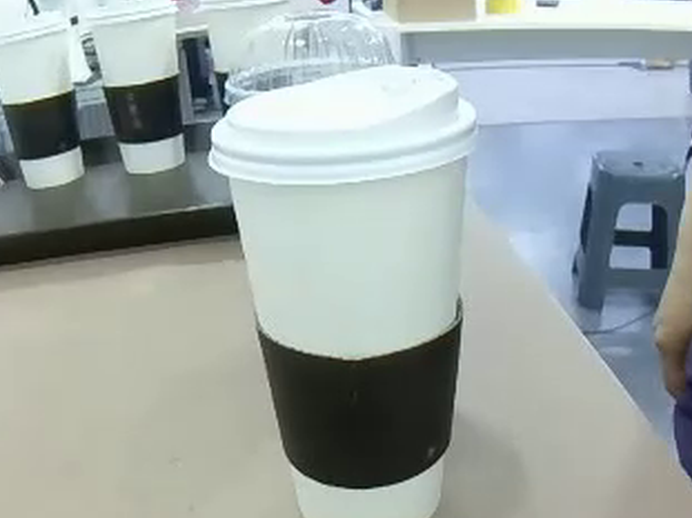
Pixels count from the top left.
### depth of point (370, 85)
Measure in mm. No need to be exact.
270 millimetres

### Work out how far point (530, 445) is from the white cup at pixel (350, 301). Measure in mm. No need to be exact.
149 millimetres

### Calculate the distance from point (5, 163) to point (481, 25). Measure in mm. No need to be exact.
1209 millimetres

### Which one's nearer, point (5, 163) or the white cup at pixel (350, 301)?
the white cup at pixel (350, 301)

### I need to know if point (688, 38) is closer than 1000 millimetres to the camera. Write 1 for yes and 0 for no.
0

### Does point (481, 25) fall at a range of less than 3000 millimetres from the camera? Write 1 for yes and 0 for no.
1

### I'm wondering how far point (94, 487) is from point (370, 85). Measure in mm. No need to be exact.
216 millimetres

